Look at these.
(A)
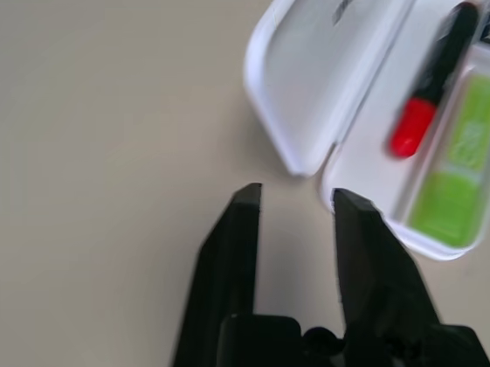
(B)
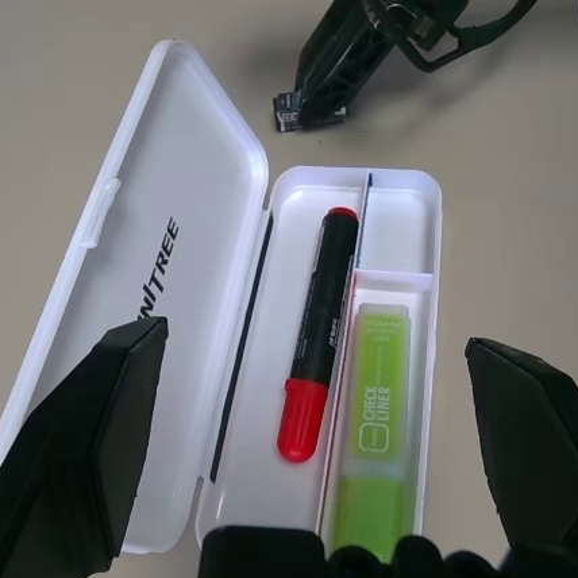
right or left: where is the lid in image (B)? left
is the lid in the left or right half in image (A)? right
